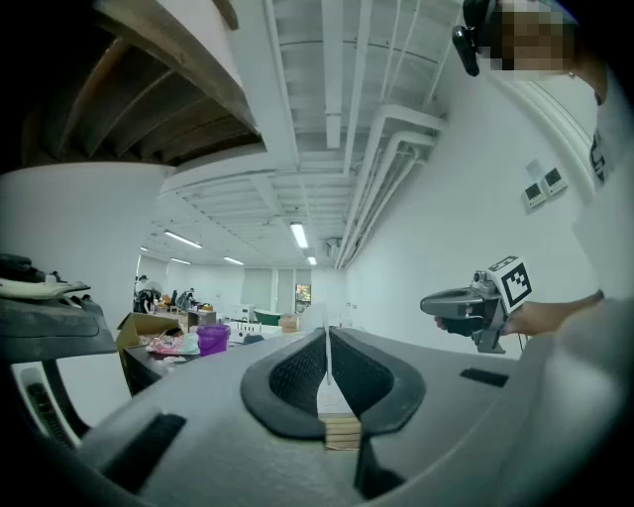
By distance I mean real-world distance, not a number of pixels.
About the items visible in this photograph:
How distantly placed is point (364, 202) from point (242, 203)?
1.98 metres

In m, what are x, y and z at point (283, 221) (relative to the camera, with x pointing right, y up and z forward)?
(-0.684, 0.558, 2.548)

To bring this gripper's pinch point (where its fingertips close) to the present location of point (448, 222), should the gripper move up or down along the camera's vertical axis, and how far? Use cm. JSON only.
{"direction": "up", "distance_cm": 27.7}

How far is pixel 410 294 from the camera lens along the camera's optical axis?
1.43m

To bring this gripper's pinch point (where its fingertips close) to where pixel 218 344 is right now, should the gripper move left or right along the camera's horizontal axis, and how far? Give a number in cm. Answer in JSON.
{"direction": "left", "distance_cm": 48.2}

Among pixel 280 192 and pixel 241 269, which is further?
pixel 241 269

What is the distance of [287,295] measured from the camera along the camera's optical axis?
543.9 centimetres

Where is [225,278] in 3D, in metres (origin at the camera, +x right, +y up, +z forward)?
(-3.880, -1.026, 5.313)

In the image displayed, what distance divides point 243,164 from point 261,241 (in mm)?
2975

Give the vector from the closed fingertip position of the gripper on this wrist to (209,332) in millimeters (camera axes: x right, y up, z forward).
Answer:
(-511, -299, 416)

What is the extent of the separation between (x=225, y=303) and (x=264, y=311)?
1.59m

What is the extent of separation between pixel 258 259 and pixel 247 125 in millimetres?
4941

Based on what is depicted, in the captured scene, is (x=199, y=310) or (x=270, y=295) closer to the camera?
(x=199, y=310)

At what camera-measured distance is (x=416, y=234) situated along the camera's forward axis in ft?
4.37

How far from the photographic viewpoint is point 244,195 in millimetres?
2123

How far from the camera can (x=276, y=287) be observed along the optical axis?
5488 mm

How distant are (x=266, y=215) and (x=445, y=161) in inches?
108.48

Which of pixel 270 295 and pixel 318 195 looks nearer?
pixel 318 195

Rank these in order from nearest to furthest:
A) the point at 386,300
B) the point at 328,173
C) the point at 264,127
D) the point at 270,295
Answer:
1. the point at 264,127
2. the point at 328,173
3. the point at 386,300
4. the point at 270,295

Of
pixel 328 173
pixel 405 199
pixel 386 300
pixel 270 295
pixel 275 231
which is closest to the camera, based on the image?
pixel 328 173

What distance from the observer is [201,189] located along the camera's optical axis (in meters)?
1.85

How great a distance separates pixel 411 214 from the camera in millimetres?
1397

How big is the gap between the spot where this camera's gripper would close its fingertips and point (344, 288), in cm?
549.2

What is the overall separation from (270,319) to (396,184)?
19.053 ft

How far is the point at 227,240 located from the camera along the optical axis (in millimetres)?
3862

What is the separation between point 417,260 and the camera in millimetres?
1327

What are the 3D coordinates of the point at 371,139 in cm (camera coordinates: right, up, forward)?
(36.2, 84.4, 92.2)
